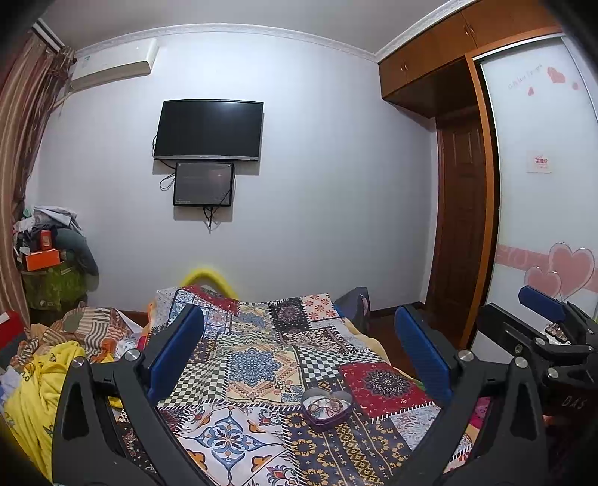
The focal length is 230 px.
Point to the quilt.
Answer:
(239, 441)

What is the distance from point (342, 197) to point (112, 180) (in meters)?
1.762

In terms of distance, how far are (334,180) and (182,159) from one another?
1111mm

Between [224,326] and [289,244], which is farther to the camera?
[289,244]

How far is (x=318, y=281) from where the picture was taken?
5.808 feet

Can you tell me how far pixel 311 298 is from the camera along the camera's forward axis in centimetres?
100.3

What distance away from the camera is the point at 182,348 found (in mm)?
86

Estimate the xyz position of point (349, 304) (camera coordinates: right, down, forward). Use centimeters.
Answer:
(37.0, 47.0, 163.4)

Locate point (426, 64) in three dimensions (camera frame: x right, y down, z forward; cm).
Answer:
(93.3, -130.5, 111.8)

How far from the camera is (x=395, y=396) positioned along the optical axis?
37.5 cm

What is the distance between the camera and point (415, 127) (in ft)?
6.142

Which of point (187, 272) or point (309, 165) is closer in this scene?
point (187, 272)

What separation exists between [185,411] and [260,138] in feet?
4.982

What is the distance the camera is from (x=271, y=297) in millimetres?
1676

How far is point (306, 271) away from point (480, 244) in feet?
4.865

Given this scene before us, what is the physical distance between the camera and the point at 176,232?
1.411m

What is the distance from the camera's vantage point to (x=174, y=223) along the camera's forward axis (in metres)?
1.399
